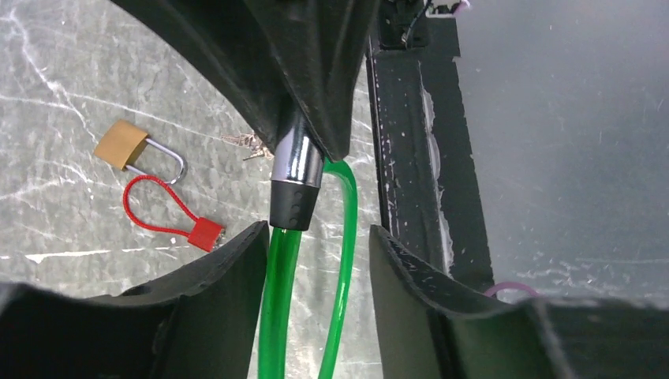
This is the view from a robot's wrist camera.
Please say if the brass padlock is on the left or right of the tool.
I'd say left.
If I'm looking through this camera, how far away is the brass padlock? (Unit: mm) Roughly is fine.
About 428mm from the camera.
